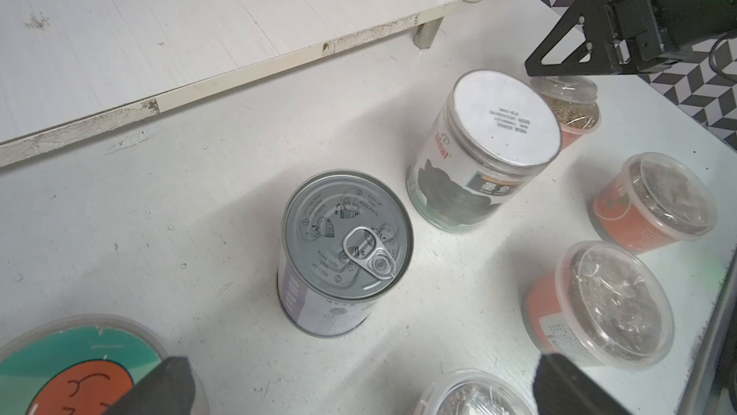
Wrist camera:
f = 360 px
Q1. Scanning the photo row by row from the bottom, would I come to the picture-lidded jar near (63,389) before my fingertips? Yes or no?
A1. Yes

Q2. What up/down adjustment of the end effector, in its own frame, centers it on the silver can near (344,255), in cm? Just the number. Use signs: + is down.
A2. 4

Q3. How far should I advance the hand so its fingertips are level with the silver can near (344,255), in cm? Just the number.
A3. 9

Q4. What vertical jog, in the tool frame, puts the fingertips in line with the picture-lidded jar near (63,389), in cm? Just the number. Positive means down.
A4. 4

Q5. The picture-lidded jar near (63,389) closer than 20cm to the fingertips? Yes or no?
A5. Yes

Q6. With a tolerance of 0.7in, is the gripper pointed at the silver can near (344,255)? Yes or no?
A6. No

